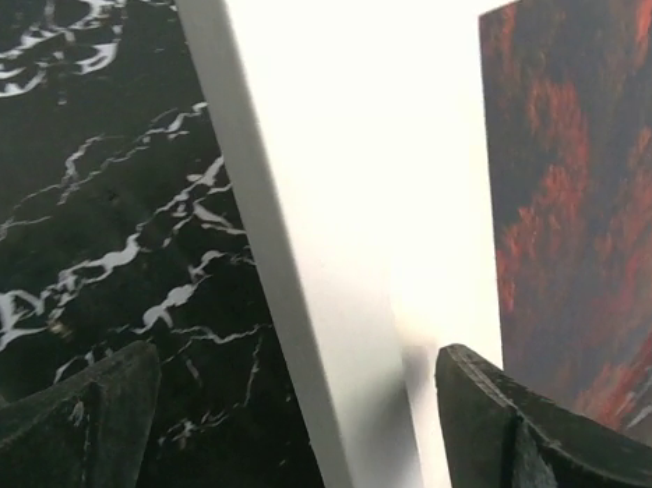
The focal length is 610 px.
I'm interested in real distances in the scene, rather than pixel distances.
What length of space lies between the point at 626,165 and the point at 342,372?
5.17 inches

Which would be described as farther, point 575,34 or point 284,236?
point 575,34

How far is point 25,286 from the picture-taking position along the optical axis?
273mm

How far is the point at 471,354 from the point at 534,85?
7.2 centimetres

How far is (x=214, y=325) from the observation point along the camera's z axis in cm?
29.6

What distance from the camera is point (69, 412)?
9.6 centimetres

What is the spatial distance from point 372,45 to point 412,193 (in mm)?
34

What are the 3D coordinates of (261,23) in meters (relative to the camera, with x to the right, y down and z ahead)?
(-0.010, -0.034, 0.097)

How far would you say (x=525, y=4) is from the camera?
14.6 cm

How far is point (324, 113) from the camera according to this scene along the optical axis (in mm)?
108

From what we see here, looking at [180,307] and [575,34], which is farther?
[180,307]

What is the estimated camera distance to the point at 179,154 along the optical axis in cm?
32.6

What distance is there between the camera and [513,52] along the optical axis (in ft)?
0.48

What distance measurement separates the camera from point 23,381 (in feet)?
0.84

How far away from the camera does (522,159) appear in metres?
0.16

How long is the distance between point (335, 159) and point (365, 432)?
0.209 ft

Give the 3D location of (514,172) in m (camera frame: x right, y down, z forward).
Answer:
(0.049, -0.019, 0.160)

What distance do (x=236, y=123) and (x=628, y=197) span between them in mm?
157

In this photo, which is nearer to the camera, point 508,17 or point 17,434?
point 17,434

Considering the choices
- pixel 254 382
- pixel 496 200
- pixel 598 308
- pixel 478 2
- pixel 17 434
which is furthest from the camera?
pixel 254 382

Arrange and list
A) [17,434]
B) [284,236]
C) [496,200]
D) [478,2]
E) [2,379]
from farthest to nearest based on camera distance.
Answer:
1. [2,379]
2. [496,200]
3. [478,2]
4. [284,236]
5. [17,434]

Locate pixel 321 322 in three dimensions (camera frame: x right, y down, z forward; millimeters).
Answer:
(-1, 16, 120)

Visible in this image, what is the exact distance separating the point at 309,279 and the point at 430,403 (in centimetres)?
6.3
